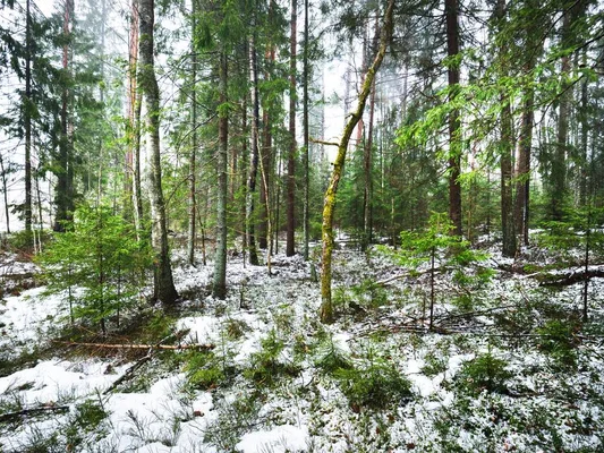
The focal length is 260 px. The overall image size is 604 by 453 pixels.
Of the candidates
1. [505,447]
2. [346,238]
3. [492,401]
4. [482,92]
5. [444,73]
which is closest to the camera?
[505,447]

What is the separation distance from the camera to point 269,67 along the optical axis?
9823 millimetres

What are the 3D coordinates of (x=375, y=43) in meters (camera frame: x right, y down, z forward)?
(2.36, -5.82, 8.17)

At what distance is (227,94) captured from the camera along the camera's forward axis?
7101 millimetres

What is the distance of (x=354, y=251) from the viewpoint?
1455cm

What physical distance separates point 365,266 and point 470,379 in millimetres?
7584

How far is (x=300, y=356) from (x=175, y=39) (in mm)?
9814

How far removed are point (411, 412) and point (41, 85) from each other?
17.8 metres

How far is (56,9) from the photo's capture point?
1585cm

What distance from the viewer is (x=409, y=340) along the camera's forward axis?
443cm

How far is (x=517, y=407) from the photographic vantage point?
274 centimetres

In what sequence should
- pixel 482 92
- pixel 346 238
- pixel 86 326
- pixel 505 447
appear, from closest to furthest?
1. pixel 505 447
2. pixel 482 92
3. pixel 86 326
4. pixel 346 238

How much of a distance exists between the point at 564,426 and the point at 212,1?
32.0ft

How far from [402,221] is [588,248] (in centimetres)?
1192

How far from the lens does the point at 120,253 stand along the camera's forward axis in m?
5.72

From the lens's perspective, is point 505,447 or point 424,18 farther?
point 424,18

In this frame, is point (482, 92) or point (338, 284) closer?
point (482, 92)

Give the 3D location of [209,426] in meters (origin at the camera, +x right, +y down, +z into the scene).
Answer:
(-1.08, 2.33, 3.02)

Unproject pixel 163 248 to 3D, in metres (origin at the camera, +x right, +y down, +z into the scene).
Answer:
(-3.68, 0.59, 6.93)

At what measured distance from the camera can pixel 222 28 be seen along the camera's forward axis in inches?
239

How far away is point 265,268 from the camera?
36.7 ft

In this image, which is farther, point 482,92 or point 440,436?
point 482,92

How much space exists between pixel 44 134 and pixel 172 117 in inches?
368
